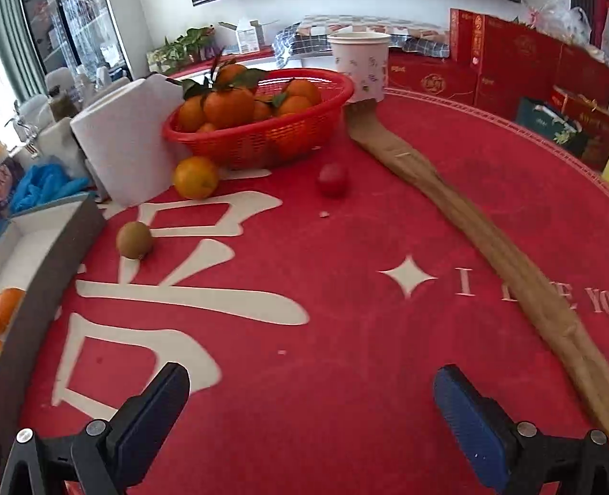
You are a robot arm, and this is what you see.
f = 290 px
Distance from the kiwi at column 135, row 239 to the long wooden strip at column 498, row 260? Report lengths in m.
A string stretched from the long wooden strip at column 498, row 260 to the kiwi at column 135, row 239 would measure 0.22 meters.
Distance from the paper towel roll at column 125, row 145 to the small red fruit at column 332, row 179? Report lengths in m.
A string stretched from the small red fruit at column 332, row 179 to the paper towel roll at column 125, row 145 would measure 0.17 meters.
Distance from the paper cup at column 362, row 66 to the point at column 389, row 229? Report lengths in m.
A string stretched from the point at column 389, row 229 to the paper cup at column 362, row 66 would measure 0.21 meters.
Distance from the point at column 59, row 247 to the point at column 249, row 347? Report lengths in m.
A string stretched from the point at column 249, row 347 to the point at column 59, row 247 would measure 0.18 meters.
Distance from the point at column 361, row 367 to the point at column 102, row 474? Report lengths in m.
A string stretched from the point at column 102, row 474 to the point at column 361, row 367 would measure 0.11 meters.
